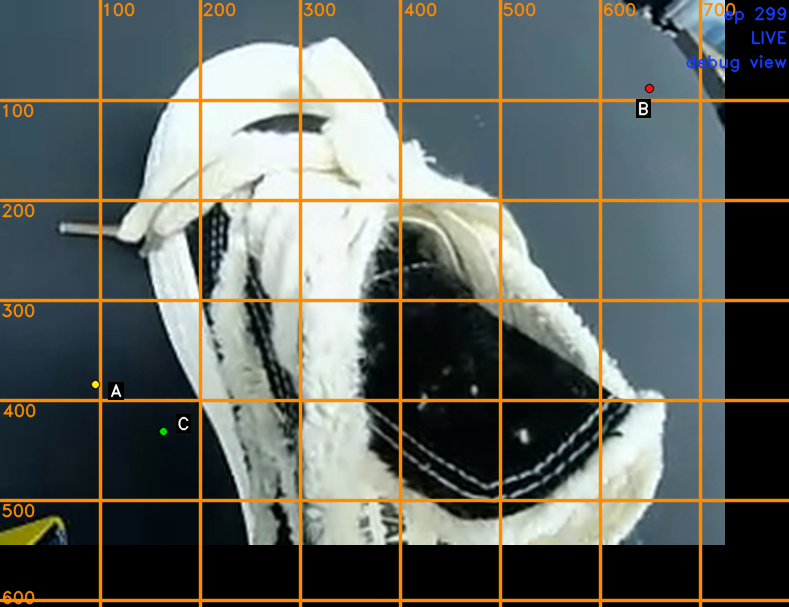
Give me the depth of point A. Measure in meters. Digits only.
0.148

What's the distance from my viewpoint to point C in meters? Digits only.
0.152

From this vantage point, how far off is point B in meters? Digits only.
0.425

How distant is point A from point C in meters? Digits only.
0.027

